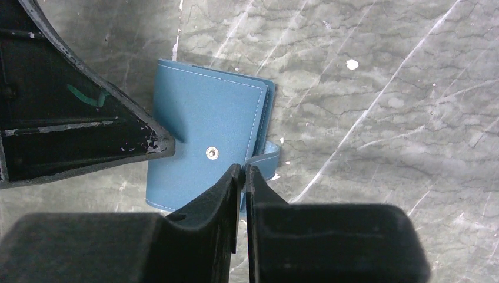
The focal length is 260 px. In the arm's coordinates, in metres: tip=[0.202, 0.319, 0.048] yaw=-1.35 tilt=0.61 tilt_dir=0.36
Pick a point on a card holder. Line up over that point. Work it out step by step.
Card holder: pixel (212, 103)
Where the gripper would land: (248, 160)
Gap right in the picture ≈ -0.023 m
Gap up in the picture ≈ 0.037 m
Picture right, in the arm's axes = (cos(yaw), sin(yaw)) = (cos(-1.35), sin(-1.35)) = (0.219, -0.976)
Picture up, in the arm's axes = (-sin(yaw), cos(yaw)) = (0.976, 0.219)
Move = gap right × picture right + gap up × picture up = -0.023 × (0.219, -0.976) + 0.037 × (0.976, 0.219) = (0.031, 0.031) m
New position = tip + move = (0.202, 0.319) + (0.031, 0.031) = (0.233, 0.350) m
Distance to move = √(0.031² + 0.031²) = 0.044 m
Lined up already (within 0.02 m)? 0.044 ≥ 0.02, so no
